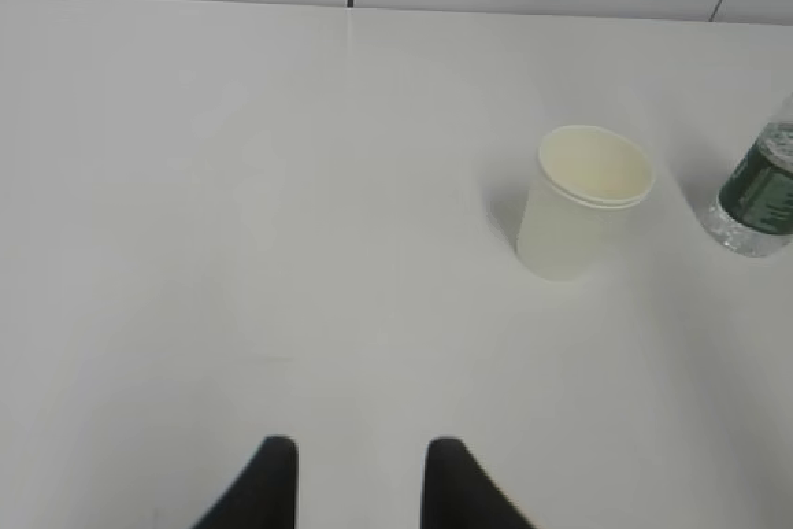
**For alignment with the cup near [581, 206], what lateral step should the arm take, in centimetres?**
right: 13.6 centimetres

**How much does the wrist need to advance for the fingertips to be even with the cup near [581, 206], in centimetres?**
approx. 30.8 centimetres

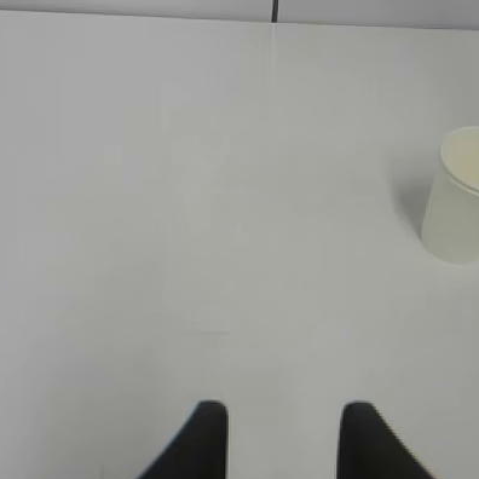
**For alignment with the upright paper cup near [478, 192], what lateral step should the arm take, in centimetres?**
right: 13.4 centimetres

**How much does the wrist need to advance for the fingertips to be even with the upright paper cup near [478, 192], in centimetres?**
approx. 30.4 centimetres

